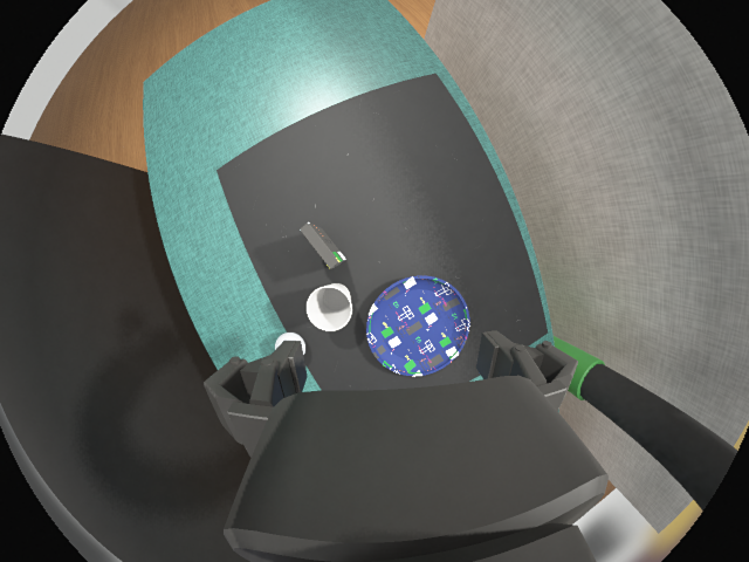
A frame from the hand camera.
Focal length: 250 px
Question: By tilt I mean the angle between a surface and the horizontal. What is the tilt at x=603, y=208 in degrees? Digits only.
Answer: 90

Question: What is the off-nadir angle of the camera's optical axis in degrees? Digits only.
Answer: 7

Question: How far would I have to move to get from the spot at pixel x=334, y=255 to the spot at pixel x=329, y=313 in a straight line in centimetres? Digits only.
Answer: 9.3

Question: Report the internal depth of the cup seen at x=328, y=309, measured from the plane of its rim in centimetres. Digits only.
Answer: 6.2

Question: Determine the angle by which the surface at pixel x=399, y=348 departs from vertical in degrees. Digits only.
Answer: 90

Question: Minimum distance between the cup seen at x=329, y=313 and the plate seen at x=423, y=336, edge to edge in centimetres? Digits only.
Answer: 2.6

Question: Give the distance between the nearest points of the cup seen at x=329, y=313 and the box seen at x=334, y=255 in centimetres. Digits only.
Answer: 1.8

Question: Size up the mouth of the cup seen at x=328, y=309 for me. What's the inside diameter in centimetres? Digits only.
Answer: 4.5

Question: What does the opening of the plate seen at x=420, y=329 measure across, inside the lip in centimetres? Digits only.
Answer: 12.9

